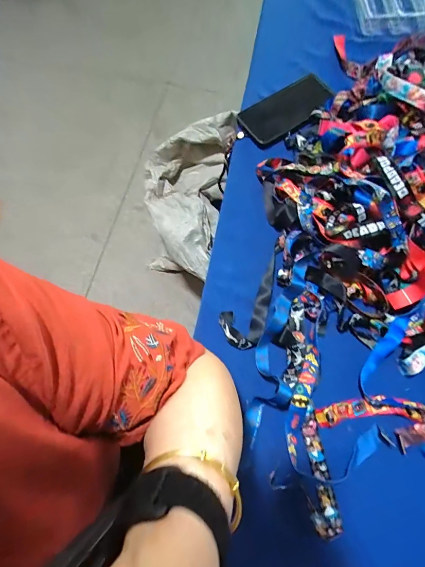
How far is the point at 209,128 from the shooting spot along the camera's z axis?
899 mm

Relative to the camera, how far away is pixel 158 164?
983mm

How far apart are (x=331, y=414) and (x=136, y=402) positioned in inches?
9.17

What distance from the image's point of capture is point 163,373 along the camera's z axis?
24.2 centimetres

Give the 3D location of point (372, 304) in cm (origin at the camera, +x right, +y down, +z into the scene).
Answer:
(21.0, 2.7, 37.5)

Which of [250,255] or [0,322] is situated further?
[250,255]

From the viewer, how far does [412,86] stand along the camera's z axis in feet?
1.35

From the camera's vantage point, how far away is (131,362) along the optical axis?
0.726ft

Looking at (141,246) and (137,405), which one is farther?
(141,246)

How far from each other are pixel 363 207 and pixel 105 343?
1.081ft

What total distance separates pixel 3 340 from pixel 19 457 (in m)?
0.07

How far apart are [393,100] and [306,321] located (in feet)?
1.22

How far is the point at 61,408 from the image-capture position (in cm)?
18.6

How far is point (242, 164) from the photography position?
0.45 meters

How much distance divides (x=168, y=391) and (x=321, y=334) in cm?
22.2

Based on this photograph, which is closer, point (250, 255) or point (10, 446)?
point (10, 446)

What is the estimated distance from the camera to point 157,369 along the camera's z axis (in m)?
0.24

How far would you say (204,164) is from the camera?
3.344 feet

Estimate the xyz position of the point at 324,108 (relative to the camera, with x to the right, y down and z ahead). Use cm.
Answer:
(17.7, -27.5, 45.2)

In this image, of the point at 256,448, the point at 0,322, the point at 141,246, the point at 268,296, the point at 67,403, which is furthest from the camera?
the point at 141,246

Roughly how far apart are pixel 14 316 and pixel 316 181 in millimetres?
386

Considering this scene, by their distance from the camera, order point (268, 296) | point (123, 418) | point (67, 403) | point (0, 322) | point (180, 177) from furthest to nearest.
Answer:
point (180, 177) → point (268, 296) → point (123, 418) → point (67, 403) → point (0, 322)

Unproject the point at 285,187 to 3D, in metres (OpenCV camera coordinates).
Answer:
(0.105, -0.138, 0.411)
